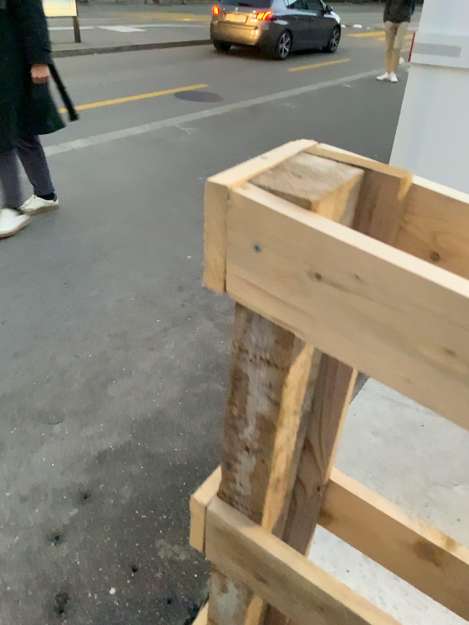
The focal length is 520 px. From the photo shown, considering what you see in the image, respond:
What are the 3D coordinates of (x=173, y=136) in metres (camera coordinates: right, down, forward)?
(-0.58, -1.63, 4.98)

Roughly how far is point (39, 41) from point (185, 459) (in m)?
2.30

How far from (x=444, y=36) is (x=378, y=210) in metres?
2.63

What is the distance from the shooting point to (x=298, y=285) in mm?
518

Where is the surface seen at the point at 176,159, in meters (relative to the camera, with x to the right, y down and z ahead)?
(-0.49, -1.26, 4.44)

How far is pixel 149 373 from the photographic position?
1996 millimetres

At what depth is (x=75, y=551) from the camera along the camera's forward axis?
1.35m

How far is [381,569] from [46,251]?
2325mm

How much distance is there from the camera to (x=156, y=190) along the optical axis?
12.5 ft

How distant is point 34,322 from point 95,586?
1301 mm

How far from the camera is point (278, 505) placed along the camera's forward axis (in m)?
0.78

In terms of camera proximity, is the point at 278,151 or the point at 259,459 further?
the point at 259,459

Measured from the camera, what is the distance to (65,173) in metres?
4.06

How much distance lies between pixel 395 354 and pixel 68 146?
4.71 m

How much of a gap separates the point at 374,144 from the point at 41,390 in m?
2.63

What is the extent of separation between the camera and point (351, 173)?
1.86 feet

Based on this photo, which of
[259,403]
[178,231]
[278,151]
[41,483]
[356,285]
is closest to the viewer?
[356,285]

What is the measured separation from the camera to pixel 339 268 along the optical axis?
0.48m

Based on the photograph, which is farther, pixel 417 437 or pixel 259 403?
pixel 417 437

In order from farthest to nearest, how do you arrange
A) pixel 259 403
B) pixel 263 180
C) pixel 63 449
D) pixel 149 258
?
pixel 149 258 > pixel 63 449 > pixel 259 403 > pixel 263 180

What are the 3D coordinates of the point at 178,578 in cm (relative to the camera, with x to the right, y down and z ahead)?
(-14, 68, 129)

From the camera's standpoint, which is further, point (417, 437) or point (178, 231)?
point (178, 231)

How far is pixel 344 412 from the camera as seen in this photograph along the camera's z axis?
4.19 feet
